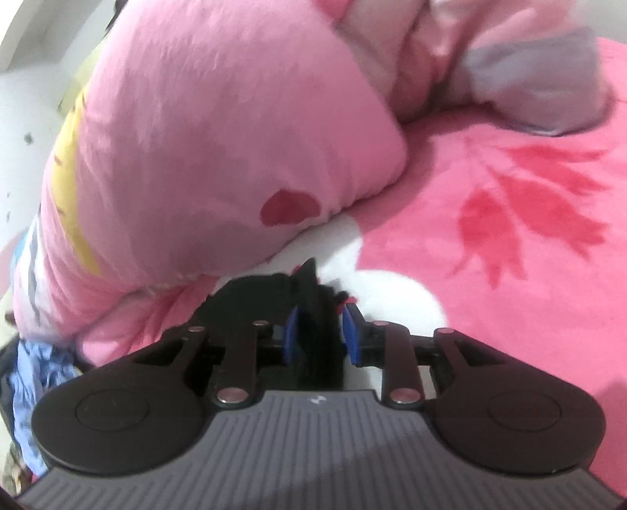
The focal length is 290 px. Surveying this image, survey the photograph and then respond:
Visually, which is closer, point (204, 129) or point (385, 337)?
point (385, 337)

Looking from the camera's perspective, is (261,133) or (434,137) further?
(434,137)

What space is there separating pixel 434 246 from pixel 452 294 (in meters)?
0.035

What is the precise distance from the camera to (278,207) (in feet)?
0.669

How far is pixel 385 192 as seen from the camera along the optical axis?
22.2 centimetres

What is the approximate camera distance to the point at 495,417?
0.044 m

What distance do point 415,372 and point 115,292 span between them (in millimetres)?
363

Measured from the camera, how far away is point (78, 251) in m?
0.206

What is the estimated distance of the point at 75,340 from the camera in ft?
1.176

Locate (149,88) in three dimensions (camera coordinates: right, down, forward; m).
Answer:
(-0.094, -0.088, 0.125)

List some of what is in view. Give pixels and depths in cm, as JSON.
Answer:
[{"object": "black garment", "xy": [251, 290], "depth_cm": 20.0}]

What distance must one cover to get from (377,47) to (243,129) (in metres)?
0.111

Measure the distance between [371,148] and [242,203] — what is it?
95 mm

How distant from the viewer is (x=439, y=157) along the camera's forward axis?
0.206m

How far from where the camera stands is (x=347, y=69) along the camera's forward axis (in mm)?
152

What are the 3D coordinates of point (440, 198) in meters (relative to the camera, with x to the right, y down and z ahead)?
(0.080, -0.032, 0.181)

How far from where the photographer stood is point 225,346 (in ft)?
0.274

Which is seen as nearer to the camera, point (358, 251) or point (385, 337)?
point (385, 337)
